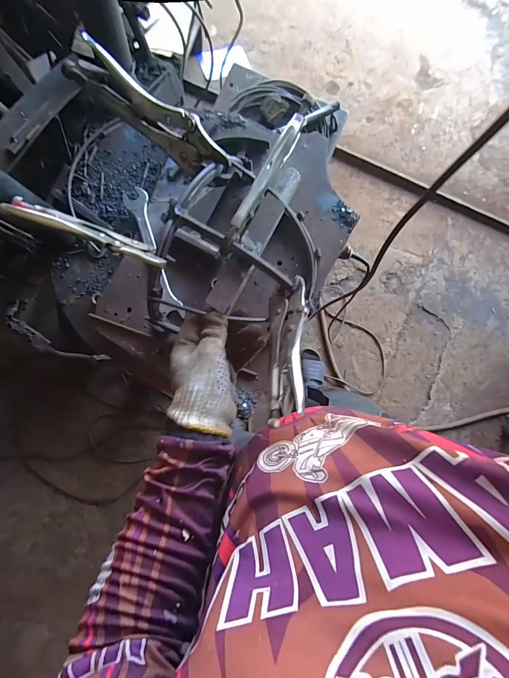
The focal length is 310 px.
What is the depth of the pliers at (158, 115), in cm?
37.0
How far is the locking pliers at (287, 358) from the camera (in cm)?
35.4
